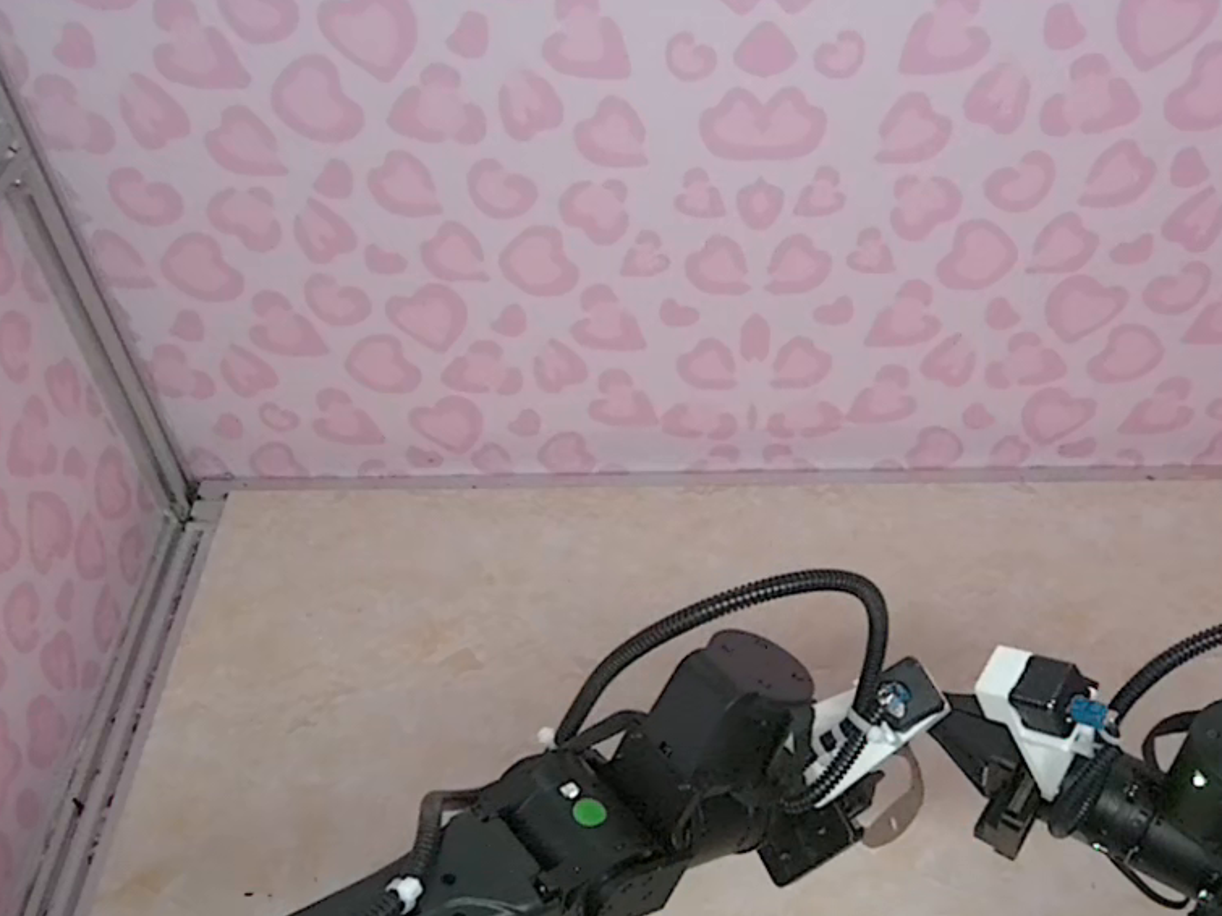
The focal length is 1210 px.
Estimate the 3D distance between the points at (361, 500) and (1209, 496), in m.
0.852
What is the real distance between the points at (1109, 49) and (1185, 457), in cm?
46.4
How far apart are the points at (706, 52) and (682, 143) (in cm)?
7.5
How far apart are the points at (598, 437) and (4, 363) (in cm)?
52.4
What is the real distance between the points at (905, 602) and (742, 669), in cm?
57.9
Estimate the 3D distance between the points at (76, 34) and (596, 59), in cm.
38.9
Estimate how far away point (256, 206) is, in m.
1.022
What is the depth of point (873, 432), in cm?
122.4
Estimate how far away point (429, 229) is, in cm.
104.3
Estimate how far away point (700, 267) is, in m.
1.078
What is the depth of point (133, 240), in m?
1.046
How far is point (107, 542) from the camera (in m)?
1.149
